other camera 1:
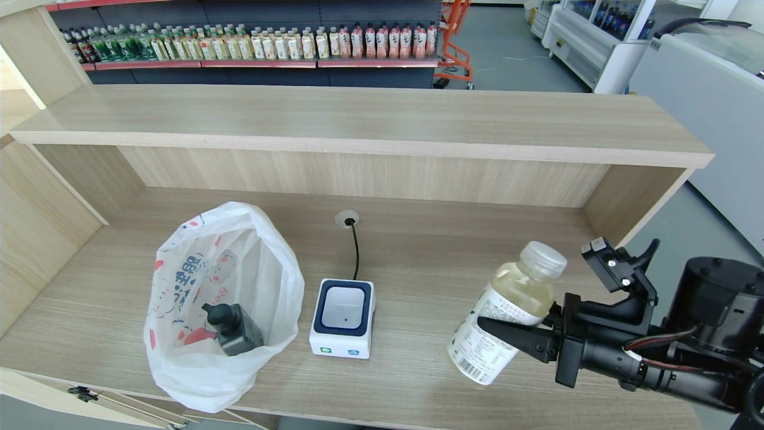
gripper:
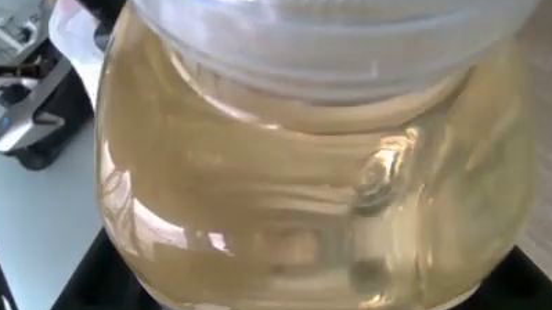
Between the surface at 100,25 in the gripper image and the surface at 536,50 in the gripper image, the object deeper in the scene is the surface at 100,25 in the gripper image.
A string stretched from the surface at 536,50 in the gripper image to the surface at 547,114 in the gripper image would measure fifty-four millimetres.
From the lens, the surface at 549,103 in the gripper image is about three hundred one millimetres away.
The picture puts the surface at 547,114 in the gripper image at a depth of two hundred ninety-eight millimetres.
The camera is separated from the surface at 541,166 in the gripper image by two hundred eighty-two millimetres.
